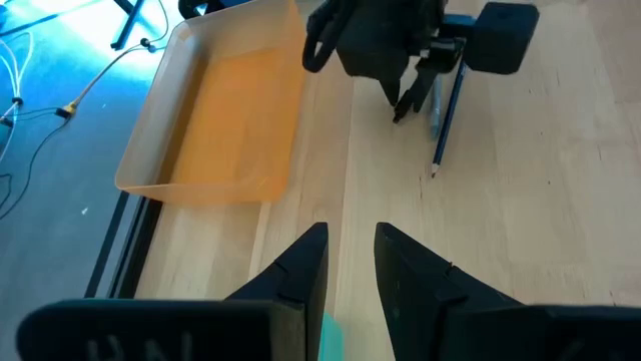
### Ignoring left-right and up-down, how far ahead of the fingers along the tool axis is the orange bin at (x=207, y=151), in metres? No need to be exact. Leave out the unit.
0.31

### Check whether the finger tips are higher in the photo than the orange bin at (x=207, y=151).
no

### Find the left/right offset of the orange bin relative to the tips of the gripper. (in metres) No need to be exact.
left by 0.16

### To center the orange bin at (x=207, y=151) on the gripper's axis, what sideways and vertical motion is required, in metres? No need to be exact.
left by 0.16; down by 0.05

